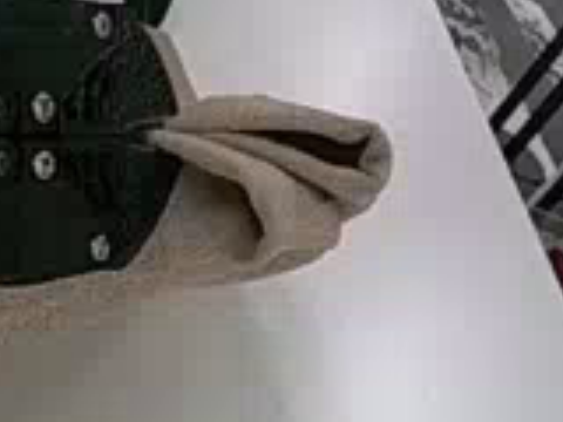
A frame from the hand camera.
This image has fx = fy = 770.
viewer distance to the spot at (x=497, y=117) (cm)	237
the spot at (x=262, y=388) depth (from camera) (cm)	38
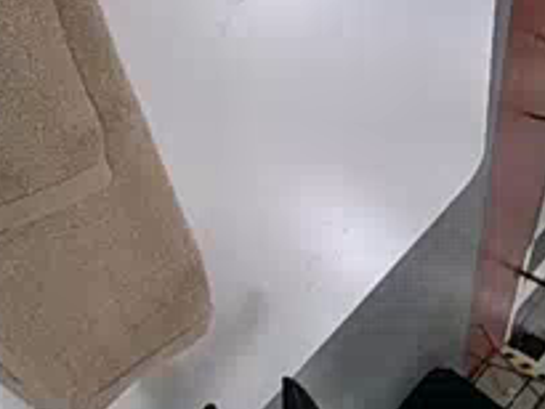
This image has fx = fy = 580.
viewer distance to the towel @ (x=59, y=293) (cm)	36
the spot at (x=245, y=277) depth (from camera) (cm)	53
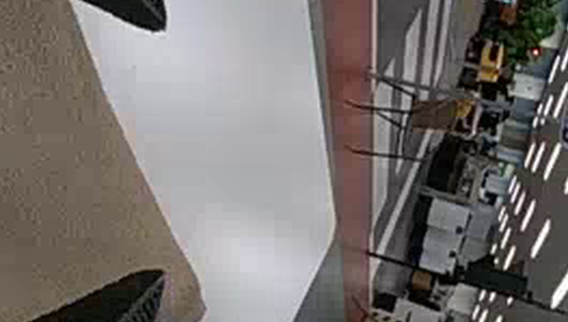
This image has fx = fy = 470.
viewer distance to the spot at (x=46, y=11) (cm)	29
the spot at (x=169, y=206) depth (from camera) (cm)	47
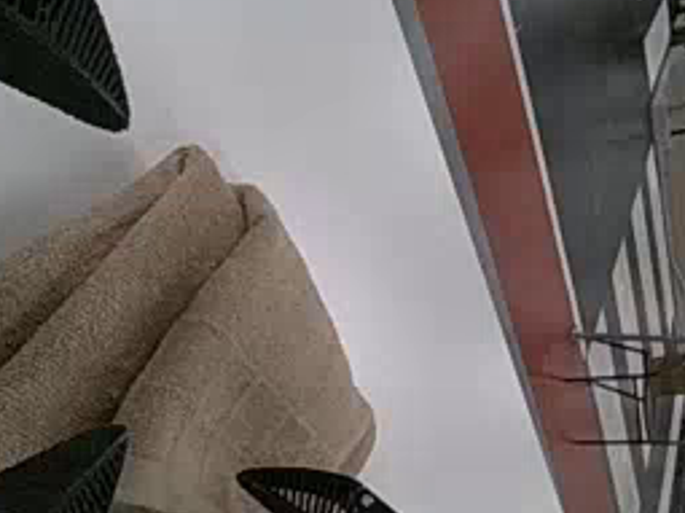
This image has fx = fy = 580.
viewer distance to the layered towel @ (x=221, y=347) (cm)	25
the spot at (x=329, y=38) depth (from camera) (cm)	39
